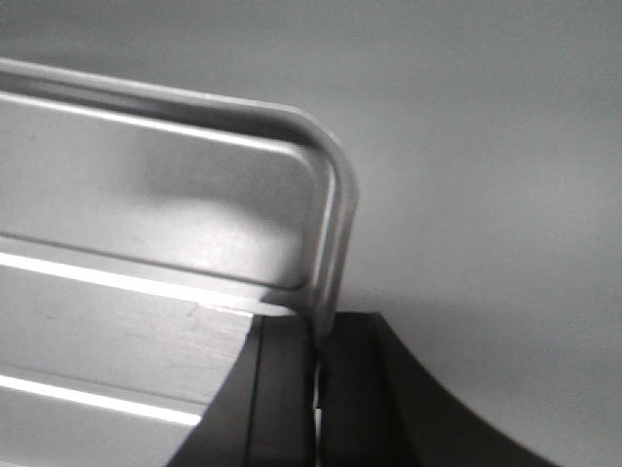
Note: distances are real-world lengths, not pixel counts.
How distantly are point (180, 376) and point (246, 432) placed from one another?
8.6 cm

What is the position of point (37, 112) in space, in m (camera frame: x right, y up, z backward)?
(-0.071, 0.028, -0.127)

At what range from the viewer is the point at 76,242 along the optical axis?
136mm

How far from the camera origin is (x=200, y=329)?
0.462ft

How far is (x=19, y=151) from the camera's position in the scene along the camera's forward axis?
0.429ft

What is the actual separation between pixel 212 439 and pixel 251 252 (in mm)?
63

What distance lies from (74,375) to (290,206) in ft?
0.305

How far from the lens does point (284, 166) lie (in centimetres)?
12.1

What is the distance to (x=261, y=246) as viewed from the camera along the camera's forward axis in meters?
0.129

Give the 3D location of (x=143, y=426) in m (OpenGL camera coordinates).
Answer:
(-0.055, -0.068, -0.159)

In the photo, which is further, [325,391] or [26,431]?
[26,431]

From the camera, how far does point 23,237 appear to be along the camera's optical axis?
138 millimetres

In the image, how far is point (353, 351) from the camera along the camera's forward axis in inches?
3.80

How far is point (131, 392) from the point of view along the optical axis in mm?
156

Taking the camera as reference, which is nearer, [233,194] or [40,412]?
[233,194]

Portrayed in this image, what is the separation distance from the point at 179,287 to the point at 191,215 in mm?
22

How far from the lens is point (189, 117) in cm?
12.2

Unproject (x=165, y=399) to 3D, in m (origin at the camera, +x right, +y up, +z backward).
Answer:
(-0.047, -0.059, -0.157)

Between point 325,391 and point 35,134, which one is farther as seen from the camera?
point 35,134

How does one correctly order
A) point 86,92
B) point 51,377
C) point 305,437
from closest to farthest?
point 305,437 → point 86,92 → point 51,377

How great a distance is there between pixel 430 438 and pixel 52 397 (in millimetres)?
137

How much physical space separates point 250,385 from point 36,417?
0.117m

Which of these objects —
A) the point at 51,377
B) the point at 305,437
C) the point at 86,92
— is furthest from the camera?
the point at 51,377
